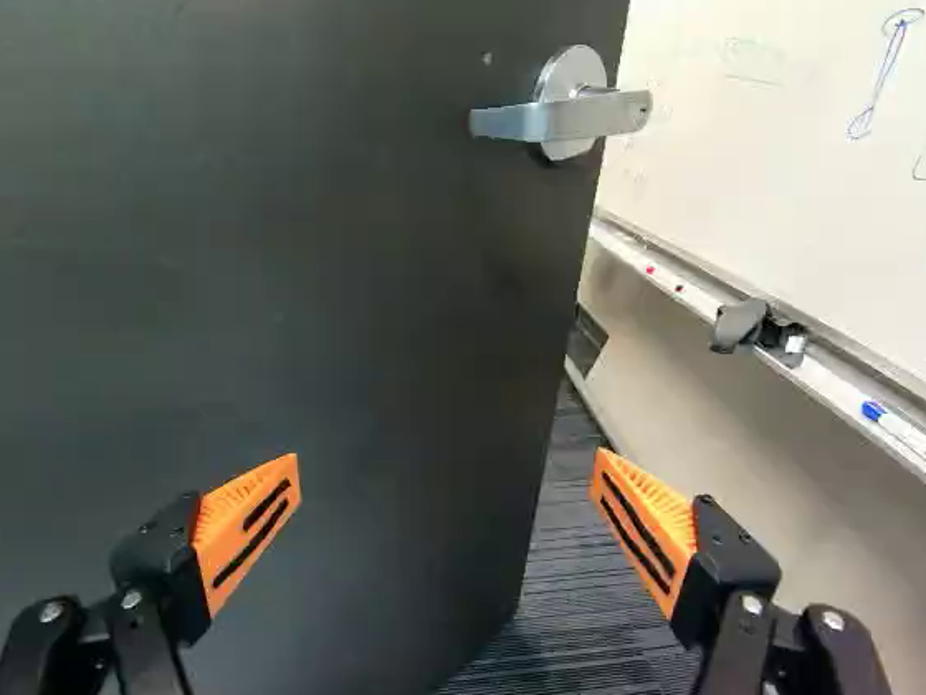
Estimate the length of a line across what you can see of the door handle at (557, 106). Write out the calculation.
Actual size ≈ 8.2 cm
Opposite edges: (542, 69), (578, 155)
Size in pixels = √((578 − 542)² + (155 − 69)²) = 93 px
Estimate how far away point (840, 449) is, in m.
0.67
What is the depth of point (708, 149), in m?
0.79
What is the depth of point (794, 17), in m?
0.58
